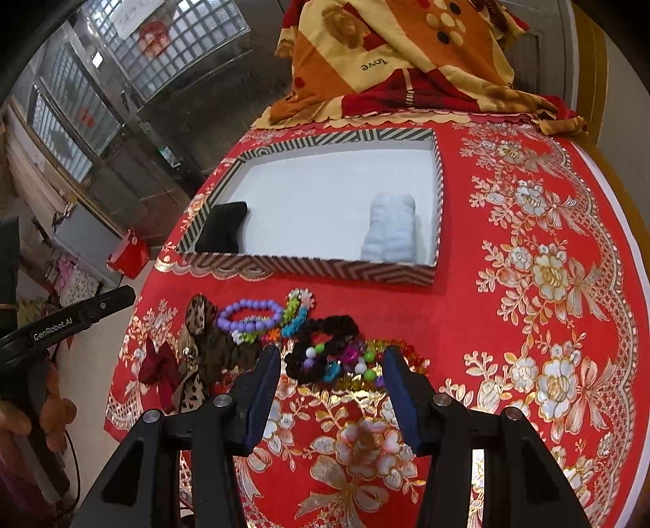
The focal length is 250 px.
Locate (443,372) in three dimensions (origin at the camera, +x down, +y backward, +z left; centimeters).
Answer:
(6.6, -17.5, -9.1)

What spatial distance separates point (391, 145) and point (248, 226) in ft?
0.771

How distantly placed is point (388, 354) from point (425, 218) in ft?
0.606

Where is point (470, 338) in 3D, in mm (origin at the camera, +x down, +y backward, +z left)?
(41, -179, -117)

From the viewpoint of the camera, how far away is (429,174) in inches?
10.73

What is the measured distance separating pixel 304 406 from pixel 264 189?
31.3 cm

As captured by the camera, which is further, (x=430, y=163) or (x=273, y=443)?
(x=430, y=163)

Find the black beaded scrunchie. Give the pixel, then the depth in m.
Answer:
[325,349], 0.187 m

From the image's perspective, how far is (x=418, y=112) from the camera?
359 millimetres

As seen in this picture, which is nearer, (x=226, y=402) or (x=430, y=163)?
(x=226, y=402)

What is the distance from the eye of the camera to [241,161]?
1.287ft

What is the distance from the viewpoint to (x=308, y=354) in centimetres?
20.8

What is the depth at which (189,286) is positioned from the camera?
314mm

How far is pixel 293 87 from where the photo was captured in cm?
46.0

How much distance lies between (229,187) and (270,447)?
387 millimetres

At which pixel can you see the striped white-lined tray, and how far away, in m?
(309, 272), 0.245 m

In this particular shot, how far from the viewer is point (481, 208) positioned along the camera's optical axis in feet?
0.762

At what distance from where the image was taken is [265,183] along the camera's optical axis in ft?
1.211

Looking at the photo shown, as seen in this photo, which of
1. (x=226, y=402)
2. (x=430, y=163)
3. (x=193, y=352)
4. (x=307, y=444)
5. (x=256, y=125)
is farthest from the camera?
(x=256, y=125)
